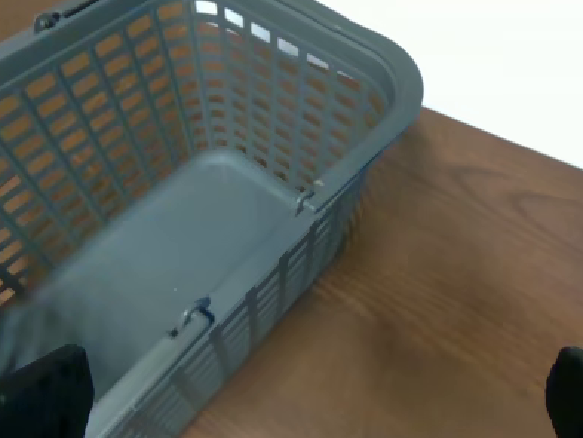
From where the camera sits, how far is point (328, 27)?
40.6 centimetres

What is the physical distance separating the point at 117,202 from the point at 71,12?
225 mm

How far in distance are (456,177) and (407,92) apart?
339 millimetres

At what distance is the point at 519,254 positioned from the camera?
0.596 metres

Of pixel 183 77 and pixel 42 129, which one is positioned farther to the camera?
pixel 183 77

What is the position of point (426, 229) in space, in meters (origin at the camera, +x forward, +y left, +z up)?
(0.618, -0.175, -0.013)

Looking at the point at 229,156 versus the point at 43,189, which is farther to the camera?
the point at 229,156

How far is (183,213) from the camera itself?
1.968 ft

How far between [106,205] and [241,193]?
0.159 meters

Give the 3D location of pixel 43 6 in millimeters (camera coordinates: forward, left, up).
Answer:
(592, 302, 260)

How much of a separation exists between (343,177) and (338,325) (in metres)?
0.280

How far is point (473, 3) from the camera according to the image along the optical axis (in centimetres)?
57.9

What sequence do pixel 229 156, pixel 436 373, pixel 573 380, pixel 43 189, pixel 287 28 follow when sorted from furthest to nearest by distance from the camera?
pixel 229 156 → pixel 436 373 → pixel 43 189 → pixel 287 28 → pixel 573 380

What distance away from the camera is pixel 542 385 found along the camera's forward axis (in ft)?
1.677

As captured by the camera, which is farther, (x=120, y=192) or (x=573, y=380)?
(x=120, y=192)

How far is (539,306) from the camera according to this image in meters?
0.560

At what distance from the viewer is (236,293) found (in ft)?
0.918

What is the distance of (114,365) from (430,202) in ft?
1.402

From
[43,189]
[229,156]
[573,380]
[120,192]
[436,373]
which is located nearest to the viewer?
[573,380]

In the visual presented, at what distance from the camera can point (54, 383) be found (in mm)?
91

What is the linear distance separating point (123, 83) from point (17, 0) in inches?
7.99

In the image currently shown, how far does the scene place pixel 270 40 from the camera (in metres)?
0.457

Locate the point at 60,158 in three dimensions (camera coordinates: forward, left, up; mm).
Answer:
(474, 223, 59)
